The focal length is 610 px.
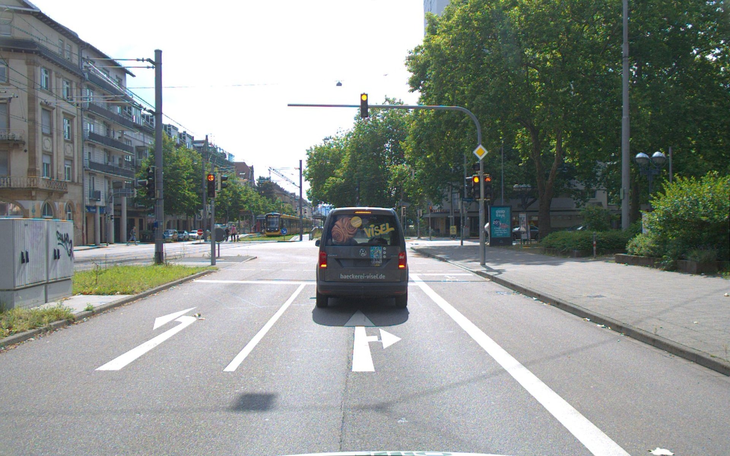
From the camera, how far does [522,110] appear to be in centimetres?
4125

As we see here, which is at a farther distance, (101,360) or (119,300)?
(119,300)

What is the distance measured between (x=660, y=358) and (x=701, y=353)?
45cm

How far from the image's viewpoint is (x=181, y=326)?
932cm

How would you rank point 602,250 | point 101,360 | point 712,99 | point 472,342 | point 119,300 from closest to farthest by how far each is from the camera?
point 101,360 < point 472,342 < point 119,300 < point 602,250 < point 712,99

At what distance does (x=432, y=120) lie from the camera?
4404 cm

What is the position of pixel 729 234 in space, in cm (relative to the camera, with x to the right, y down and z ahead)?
(961, 26, 1644)

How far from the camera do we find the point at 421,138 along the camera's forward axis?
42.8 m

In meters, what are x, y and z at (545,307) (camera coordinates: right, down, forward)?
(3.29, 1.51, 11.60)

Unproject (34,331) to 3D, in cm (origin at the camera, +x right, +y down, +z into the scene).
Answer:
(-455, 138, 831)

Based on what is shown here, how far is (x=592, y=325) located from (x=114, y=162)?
64.4m

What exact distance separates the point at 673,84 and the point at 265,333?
40.5m

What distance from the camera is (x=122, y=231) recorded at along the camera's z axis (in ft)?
232

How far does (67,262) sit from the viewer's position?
1172 centimetres

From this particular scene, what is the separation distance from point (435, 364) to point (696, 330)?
4.06 meters

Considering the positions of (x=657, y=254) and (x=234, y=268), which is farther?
(x=234, y=268)

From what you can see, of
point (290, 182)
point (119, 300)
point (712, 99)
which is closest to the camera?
point (119, 300)

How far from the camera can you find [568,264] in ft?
67.0

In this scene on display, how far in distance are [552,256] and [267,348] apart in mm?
19343

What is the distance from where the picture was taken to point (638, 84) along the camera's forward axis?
36704 mm

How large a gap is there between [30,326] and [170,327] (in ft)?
6.04

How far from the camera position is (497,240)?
36837 mm

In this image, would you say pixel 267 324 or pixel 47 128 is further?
pixel 47 128
